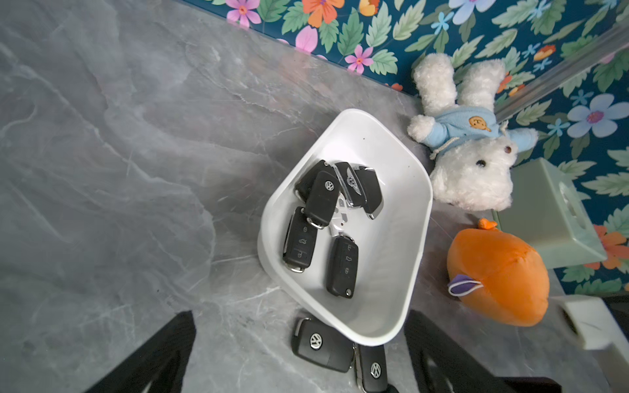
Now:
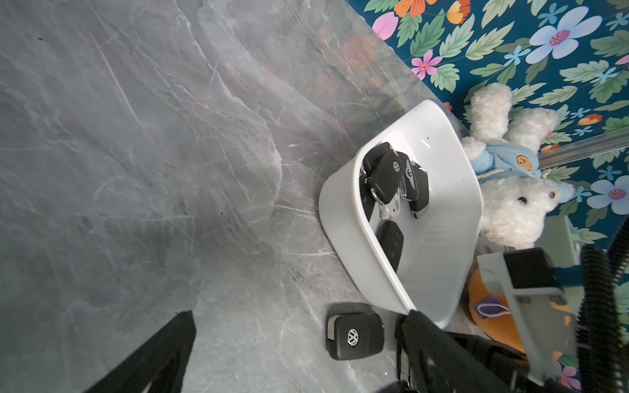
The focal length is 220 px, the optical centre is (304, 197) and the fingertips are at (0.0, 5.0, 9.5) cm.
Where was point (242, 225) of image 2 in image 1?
[180, 294]
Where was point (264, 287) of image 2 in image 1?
[212, 343]
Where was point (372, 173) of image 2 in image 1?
[308, 199]
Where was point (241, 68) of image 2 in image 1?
[156, 148]
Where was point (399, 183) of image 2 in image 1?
[338, 199]
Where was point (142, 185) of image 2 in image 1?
[76, 294]
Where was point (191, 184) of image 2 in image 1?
[122, 275]
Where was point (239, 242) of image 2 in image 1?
[180, 310]
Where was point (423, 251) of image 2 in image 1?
[383, 251]
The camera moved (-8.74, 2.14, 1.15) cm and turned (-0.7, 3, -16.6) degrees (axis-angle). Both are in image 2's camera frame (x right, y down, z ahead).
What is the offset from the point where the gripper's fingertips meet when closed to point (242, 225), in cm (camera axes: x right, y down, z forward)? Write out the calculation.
Match in image 1: (180, 294)
Lens distortion: small
Without the rotation = (180, 294) rotated by (0.7, -3, 16.6) degrees = (142, 252)
Parallax in x = 142 - 242 = -100 px
Pixels from centre = 142 - 304 = -162 px
Depth = (focal length * move right - pixels from centre * move ahead) / parallax = (220 * (-8.74) - (-162) * 1.15) / (-100) = (-1922.8 - (-186.3)) / (-100) = -1736.5 / (-100) = 17.4 cm
Right of the camera ~ -4.9 cm
Down from the camera ~ 2.0 cm
Offset = (right, down, depth) - fingertips = (-4.9, 2.0, 17.4) - (0.0, 5.0, 9.5) = (-4.9, -3.0, 7.9) cm
If I closed now, would that point be between the fingertips? no
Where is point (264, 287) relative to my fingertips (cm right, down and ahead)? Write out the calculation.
Match in image 1: (212, 343)
Lens distortion: small
Without the rotation = (212, 343) rotated by (0.7, -3, 16.6) degrees = (160, 309)
Parallax in x = 160 - 264 = -104 px
Pixels from centre = 160 - 304 = -144 px
Depth = (focal length * move right - pixels from centre * move ahead) / parallax = (220 * (-8.74) - (-144) * 1.15) / (-104) = (-1922.8 - (-165.6)) / (-104) = -1757.2 / (-104) = 16.9 cm
Right of the camera ~ -3.1 cm
Down from the camera ~ 6.4 cm
Offset = (right, down, depth) - fingertips = (-3.1, 6.4, 16.9) - (0.0, 5.0, 9.5) = (-3.1, 1.4, 7.4) cm
If I closed now, would that point be between the fingertips? no
